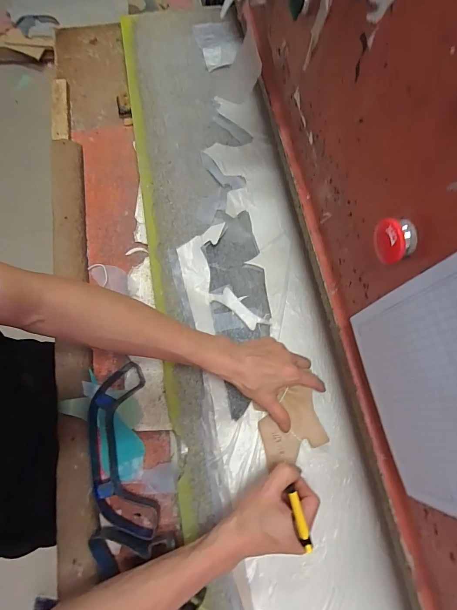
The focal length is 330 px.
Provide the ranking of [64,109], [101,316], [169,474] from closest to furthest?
[101,316] < [169,474] < [64,109]

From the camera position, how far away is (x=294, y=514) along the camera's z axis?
37.9 centimetres

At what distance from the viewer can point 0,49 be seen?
6.062 ft

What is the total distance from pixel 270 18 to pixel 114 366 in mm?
589

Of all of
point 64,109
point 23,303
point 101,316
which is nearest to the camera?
point 23,303

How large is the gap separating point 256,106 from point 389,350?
52.9 centimetres

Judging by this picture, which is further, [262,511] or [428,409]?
[262,511]

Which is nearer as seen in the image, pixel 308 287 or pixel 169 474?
pixel 169 474

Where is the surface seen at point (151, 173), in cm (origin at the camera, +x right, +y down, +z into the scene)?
(-14.5, -24.9, 62.5)

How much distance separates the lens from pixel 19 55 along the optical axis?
185.0 centimetres

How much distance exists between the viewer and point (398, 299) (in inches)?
11.58

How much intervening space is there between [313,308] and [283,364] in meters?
0.137

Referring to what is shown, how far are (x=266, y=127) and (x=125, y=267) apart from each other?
0.372 meters

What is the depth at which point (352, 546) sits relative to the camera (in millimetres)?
440

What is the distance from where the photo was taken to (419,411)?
291 mm

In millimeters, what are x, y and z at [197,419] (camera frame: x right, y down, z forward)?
(-45, 169, 488)

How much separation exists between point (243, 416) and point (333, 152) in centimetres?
37.5

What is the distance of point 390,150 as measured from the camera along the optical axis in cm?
29.1

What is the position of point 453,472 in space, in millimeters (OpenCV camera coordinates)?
(180, 134, 264)

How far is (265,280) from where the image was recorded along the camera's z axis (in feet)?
1.826

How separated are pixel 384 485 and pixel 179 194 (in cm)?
54.1

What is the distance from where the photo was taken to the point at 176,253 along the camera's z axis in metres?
0.562

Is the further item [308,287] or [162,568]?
[308,287]
